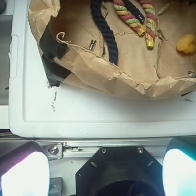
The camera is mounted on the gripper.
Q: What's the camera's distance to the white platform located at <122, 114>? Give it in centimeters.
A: 29.4
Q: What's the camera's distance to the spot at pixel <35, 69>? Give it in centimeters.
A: 30.5
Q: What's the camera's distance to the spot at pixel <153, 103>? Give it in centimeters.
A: 29.4
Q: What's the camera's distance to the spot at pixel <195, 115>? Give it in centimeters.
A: 28.9
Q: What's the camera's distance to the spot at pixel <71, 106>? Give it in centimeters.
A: 29.9
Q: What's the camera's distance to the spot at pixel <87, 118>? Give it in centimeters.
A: 29.6
